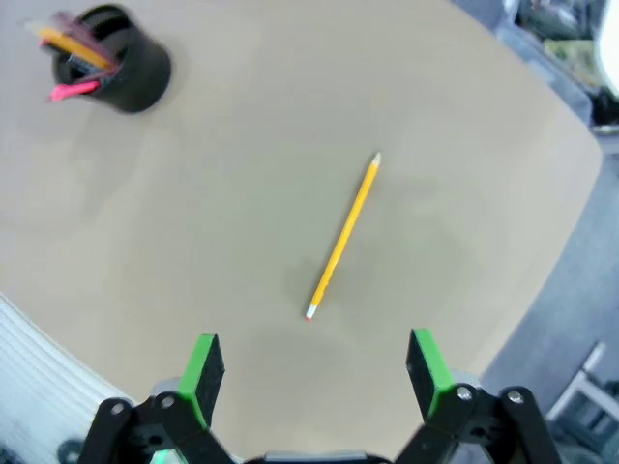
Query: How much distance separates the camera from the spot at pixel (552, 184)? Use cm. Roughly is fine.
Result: 34 centimetres.
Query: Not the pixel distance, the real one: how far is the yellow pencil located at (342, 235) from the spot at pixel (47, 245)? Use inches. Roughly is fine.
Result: 14 inches.
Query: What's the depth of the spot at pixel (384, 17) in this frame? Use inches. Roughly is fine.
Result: 12 inches.
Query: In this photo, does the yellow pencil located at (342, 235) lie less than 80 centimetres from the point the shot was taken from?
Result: Yes.
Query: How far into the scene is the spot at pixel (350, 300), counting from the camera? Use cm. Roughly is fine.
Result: 36 centimetres.
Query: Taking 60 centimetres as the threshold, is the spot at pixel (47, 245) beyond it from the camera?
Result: No.
